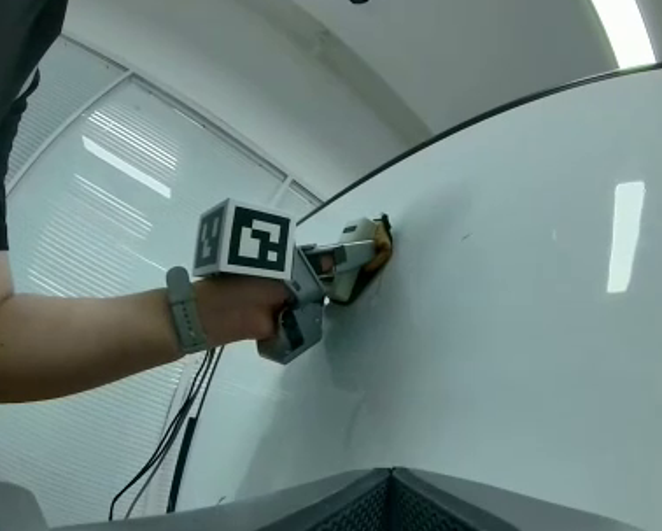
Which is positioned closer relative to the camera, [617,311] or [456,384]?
[617,311]

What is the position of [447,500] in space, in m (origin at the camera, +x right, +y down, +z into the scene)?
(0.031, 0.069, 0.053)

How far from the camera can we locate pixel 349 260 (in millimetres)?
310

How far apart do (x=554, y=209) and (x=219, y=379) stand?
679 millimetres

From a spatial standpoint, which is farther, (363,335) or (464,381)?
(363,335)

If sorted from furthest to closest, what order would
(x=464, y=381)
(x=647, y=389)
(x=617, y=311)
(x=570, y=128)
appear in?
(x=570, y=128)
(x=464, y=381)
(x=617, y=311)
(x=647, y=389)

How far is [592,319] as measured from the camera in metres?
0.109

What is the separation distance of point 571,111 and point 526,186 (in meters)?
0.149

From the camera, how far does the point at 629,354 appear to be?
8.0 cm

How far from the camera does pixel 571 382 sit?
0.099m

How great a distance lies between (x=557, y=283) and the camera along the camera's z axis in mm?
143

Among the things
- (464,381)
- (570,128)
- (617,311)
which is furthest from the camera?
(570,128)

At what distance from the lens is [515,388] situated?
4.91 inches

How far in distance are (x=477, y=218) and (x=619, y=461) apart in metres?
0.243

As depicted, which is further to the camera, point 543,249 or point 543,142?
point 543,142

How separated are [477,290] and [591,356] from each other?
4.23 inches

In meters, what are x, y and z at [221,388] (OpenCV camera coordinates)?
(-0.250, 0.252, 0.541)

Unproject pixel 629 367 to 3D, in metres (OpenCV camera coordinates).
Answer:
(0.156, 0.045, 0.076)

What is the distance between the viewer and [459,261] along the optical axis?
0.233 meters

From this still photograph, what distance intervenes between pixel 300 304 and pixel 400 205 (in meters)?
0.215

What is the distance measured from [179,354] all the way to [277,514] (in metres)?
0.242

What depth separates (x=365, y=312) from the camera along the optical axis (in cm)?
30.1

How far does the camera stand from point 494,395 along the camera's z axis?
0.133m
